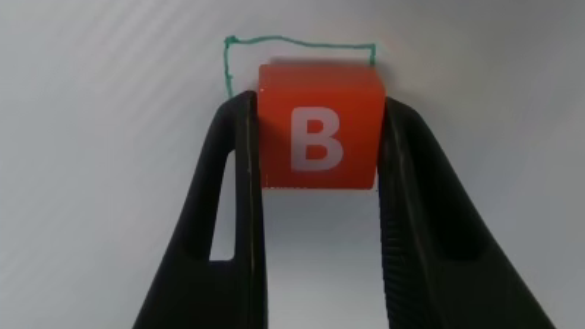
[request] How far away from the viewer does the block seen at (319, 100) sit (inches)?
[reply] 4.5 inches
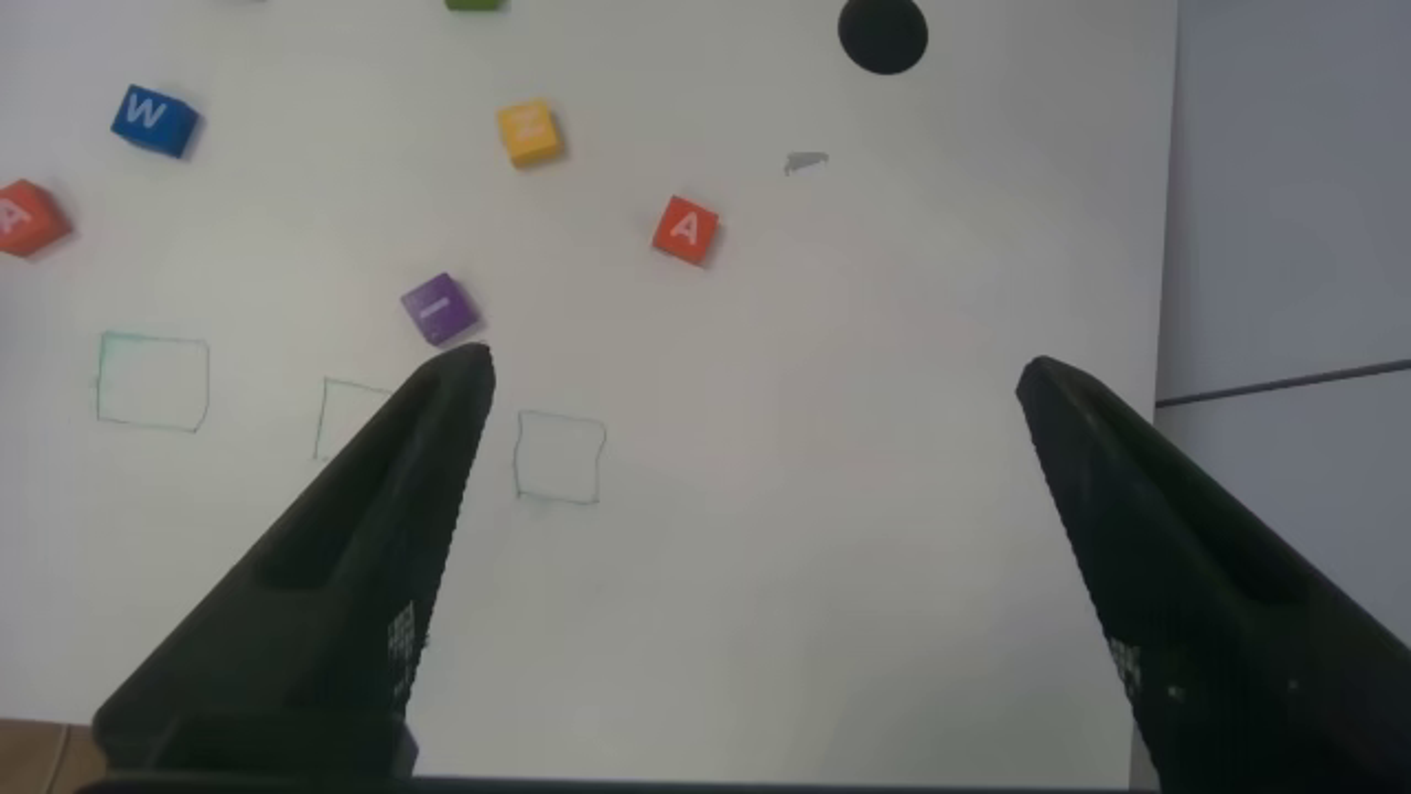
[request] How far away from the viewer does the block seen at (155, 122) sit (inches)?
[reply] 15.5 inches
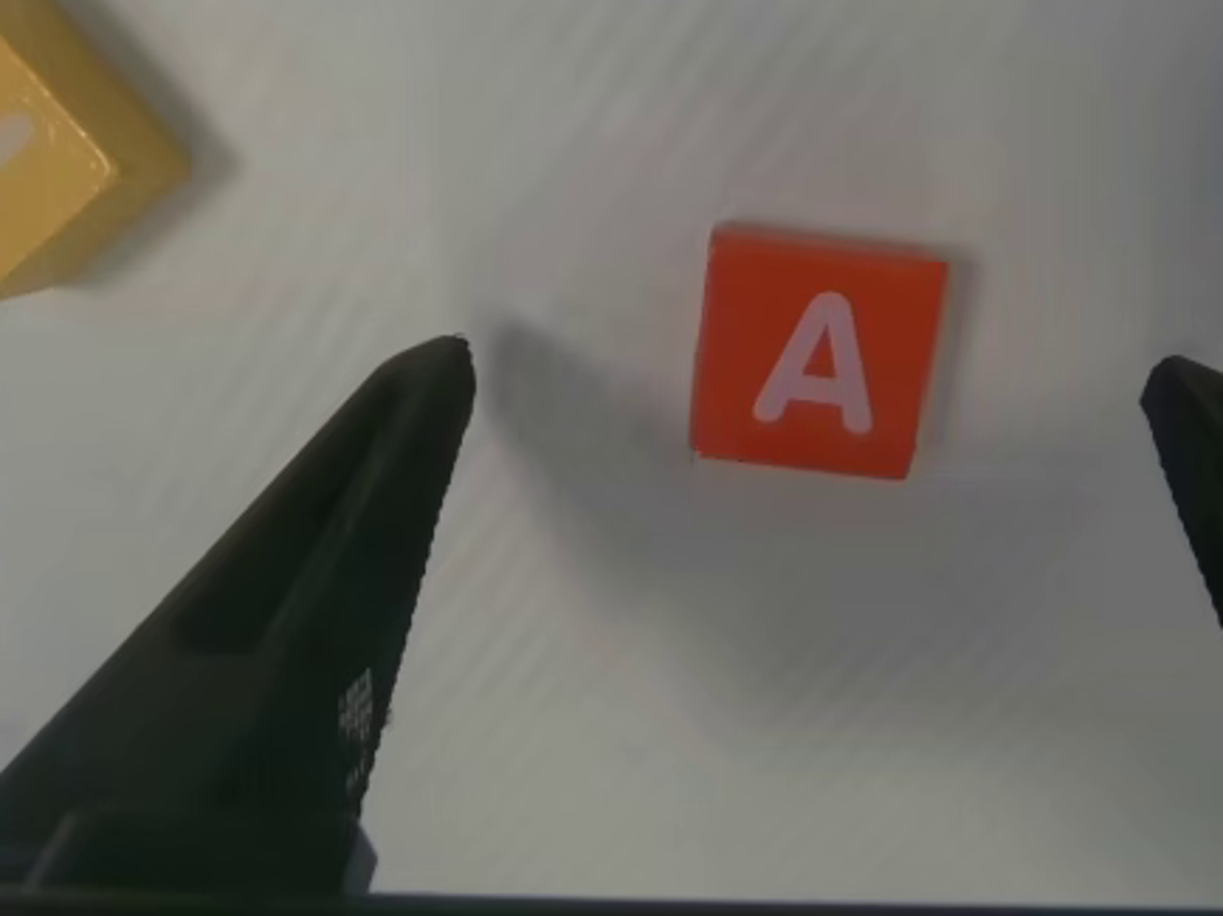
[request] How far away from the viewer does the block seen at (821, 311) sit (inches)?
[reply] 4.5 inches
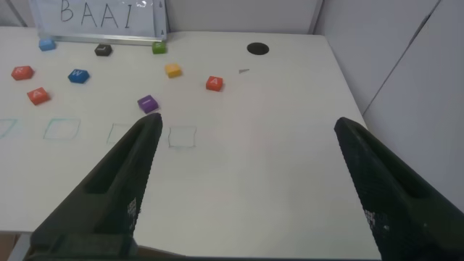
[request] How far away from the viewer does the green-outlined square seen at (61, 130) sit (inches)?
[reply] 17.3 inches
